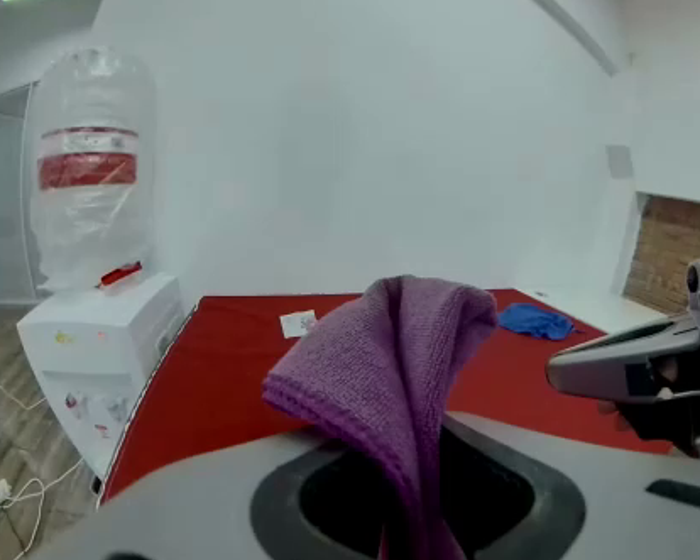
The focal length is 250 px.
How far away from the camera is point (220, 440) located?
30.2 centimetres

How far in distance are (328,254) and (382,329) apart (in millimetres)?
686

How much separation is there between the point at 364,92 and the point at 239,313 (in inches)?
27.43

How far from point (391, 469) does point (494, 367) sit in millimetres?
504

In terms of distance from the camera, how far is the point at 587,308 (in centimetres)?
80.6

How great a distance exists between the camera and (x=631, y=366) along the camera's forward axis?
0.077 m

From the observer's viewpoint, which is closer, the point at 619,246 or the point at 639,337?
the point at 639,337

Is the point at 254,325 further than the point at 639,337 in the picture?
Yes

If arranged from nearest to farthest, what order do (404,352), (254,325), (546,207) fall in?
(404,352)
(254,325)
(546,207)

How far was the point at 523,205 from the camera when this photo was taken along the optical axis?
2.893 feet

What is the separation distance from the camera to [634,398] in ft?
0.239

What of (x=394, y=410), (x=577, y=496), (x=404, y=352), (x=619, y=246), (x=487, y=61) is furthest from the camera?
(x=619, y=246)

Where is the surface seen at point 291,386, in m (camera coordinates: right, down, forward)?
(-0.021, 0.036, 0.085)

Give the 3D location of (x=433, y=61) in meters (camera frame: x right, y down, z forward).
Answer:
(0.230, -0.711, 0.651)

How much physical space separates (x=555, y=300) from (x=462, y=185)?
0.674 m

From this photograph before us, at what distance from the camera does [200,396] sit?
1.233 ft

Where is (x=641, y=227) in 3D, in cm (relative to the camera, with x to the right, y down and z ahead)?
(183.4, -37.4, 96.4)

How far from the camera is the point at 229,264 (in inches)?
28.43

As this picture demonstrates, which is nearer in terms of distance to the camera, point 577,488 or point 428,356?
point 577,488

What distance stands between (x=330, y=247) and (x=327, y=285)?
11.6cm

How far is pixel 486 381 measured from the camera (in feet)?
1.387

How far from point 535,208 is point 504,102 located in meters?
0.469

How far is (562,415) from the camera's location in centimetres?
31.2
